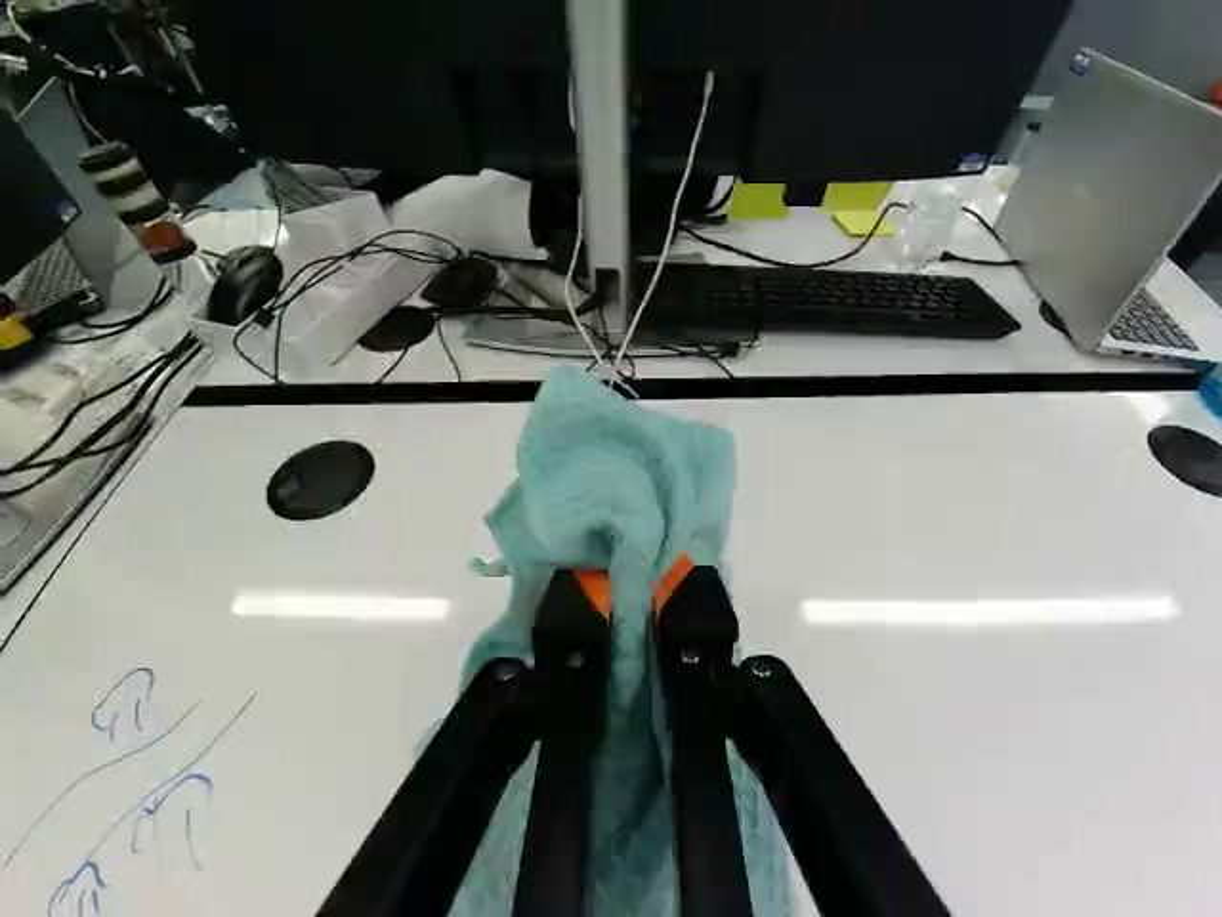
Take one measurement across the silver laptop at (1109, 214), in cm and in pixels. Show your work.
Actual span ≈ 32.2 cm
Endpoints: (1109, 60), (1109, 352)
Apparent span = 352 - 60 = 292 px
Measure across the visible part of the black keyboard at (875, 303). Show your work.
Actual span ≈ 40.8 cm
Endpoints: (654, 296), (1001, 307)
Apparent span = √((1001 - 654)² + (307 - 296)²) = 347 px
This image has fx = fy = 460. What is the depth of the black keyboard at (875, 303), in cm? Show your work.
Depth = focal length × actual span / apparent span = 460 × 40.8 / 347 = 54.1 cm
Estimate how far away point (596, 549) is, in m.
0.14
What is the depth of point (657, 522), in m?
0.14
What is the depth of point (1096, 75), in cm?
48.3
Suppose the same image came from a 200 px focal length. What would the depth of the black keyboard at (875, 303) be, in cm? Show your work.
Depth = focal length × actual span / apparent span = 200 × 40.8 / 347 = 23.5 cm
